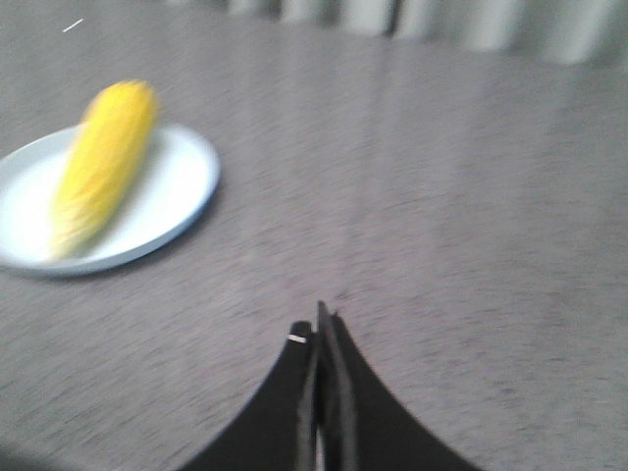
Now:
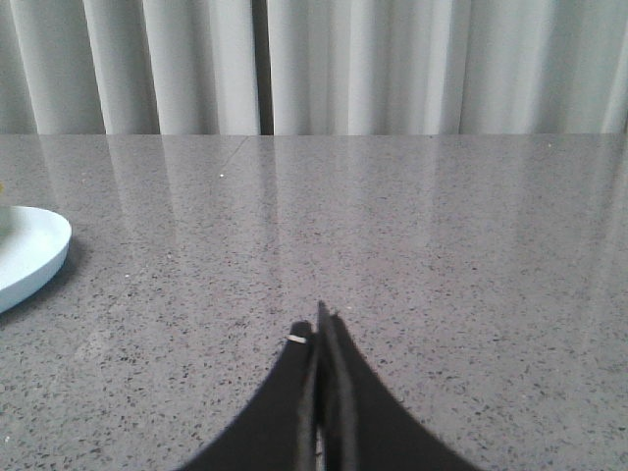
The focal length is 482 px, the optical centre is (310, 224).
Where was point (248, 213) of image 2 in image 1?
[359, 159]
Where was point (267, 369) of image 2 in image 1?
[357, 347]
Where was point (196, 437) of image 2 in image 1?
hidden
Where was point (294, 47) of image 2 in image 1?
out of view
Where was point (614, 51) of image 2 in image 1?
out of view
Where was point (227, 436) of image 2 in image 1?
on the gripper
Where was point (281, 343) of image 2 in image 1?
[370, 323]
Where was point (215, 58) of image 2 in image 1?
out of view
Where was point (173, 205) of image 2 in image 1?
[293, 136]
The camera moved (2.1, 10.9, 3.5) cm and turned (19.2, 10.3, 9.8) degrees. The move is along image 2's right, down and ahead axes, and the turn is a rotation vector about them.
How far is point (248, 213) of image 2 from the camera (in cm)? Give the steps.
Match in image 1: (359, 159)
Lens distortion: small
Without the rotation = (359, 159) rotated by (-19.2, -10.3, -9.8) degrees = (274, 322)
Shift in y = 322 − 213 = 109 px
Pixels from centre = 322 − 224 = 98 px
Depth = (focal length × move down − pixels from centre × move ahead) / shift = (482 × 10.9 − 98 × 3.5) / 109 = (5253.8 − 343) / 109 = 4910.8 / 109 = 45.1 cm
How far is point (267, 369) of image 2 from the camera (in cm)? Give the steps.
Match in image 1: (357, 347)
Lens distortion: small
Without the rotation = (357, 347) rotated by (-19.2, -10.3, -9.8) degrees = (309, 537)
Shift in y = 537 − 369 = 168 px
Pixels from centre = 537 − 224 = 313 px
Depth = (focal length × move down − pixels from centre × move ahead) / shift = (482 × 10.9 − 313 × 3.5) / 168 = (5253.8 − 1095.5) / 168 = 4158.3 / 168 = 24.8 cm
